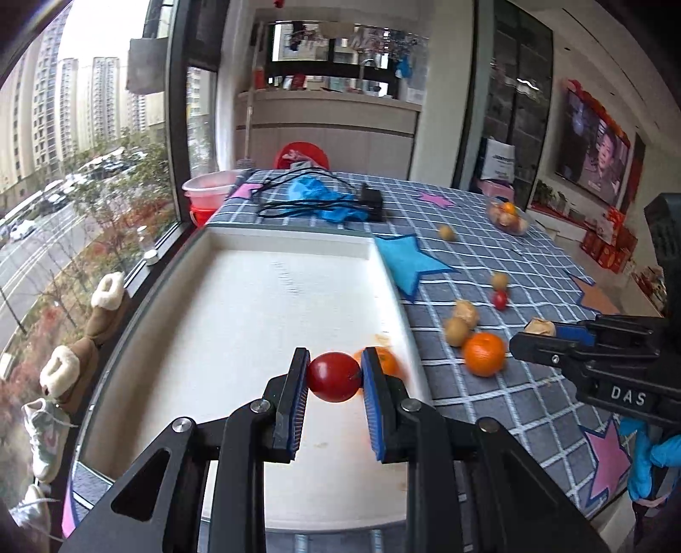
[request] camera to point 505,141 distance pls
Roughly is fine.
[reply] Roughly 157 centimeters
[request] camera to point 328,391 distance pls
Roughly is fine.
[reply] Roughly 10 centimeters
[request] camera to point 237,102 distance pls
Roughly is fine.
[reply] Roughly 121 centimeters
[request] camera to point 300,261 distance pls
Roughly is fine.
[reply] Roughly 30 centimeters
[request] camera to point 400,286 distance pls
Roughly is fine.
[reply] Roughly 29 centimeters
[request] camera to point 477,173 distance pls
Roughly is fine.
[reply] Roughly 154 centimeters
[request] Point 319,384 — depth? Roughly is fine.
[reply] Roughly 11 centimeters
